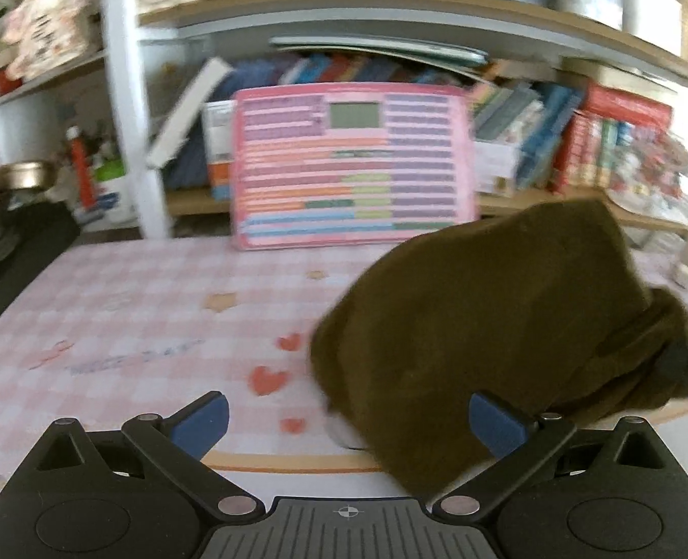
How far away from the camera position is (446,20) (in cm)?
45.2

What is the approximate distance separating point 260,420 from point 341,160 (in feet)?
1.084

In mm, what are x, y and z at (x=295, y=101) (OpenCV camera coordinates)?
(-63, -232, 454)

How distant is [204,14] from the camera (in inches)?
15.84

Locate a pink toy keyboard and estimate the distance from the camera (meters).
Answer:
[349, 165], 0.467 meters

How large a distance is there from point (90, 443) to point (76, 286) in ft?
1.538

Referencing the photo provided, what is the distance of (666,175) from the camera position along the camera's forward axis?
450mm

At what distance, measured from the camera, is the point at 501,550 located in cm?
4.4

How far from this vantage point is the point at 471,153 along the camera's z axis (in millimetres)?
472

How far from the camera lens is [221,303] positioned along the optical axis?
0.385 meters

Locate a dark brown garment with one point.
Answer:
(497,318)

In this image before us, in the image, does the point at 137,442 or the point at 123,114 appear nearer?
the point at 137,442

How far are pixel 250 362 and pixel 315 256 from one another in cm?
18.0

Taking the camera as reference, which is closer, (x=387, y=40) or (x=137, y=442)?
(x=137, y=442)

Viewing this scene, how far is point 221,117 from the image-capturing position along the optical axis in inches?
17.94

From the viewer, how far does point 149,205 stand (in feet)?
1.638

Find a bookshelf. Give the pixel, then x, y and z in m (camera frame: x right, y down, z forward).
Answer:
(604,144), at (0.470, -0.253, 0.543)

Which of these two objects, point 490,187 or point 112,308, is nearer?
point 112,308

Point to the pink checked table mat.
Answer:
(145, 308)

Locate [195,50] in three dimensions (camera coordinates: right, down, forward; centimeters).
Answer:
(-29.0, -45.4, 60.8)

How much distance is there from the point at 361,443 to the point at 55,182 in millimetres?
721
